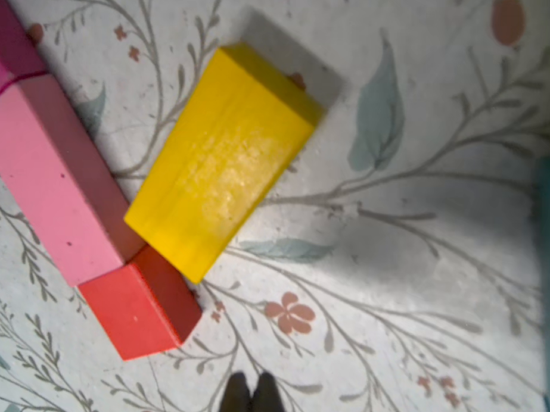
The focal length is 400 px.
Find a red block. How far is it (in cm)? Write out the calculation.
Position in the image: (144, 306)
Endpoints: (121, 267), (169, 349)
Apparent span = sqrt((169 - 121)^2 + (349 - 267)^2) = 95 px
Physical span ≈ 2.9 cm
Depth = focal length * physical span / apparent span = 400 * 2.9 / 95 = 12.2 cm
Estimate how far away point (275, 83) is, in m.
0.10
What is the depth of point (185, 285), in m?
0.14
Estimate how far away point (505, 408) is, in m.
0.11
